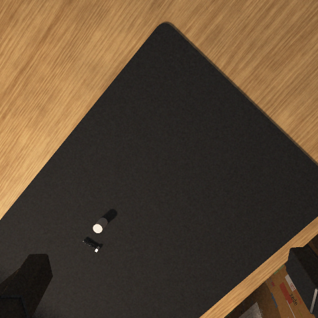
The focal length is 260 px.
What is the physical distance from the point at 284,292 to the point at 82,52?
0.768m

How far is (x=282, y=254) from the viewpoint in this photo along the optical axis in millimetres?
421

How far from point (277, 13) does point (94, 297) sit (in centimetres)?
54.7

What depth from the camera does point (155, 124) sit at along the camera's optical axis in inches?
16.02

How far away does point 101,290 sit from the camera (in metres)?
0.475

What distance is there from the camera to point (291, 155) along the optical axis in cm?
38.8

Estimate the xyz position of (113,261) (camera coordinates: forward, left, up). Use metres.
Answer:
(0.461, 0.080, -0.179)

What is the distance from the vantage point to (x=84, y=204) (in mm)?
448

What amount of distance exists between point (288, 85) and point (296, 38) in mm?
65

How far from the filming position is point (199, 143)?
0.403 meters

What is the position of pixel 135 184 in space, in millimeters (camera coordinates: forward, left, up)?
(430, 39, -42)

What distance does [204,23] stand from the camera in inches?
14.70

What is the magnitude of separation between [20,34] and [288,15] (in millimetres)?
397

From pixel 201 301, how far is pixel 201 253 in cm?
9.0

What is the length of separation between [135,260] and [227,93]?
1.030 ft

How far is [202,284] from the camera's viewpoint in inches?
17.59

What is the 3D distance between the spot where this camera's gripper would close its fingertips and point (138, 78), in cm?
33.6

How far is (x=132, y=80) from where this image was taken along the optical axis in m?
0.399

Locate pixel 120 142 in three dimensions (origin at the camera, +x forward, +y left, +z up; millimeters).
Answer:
(420, 61, 27)
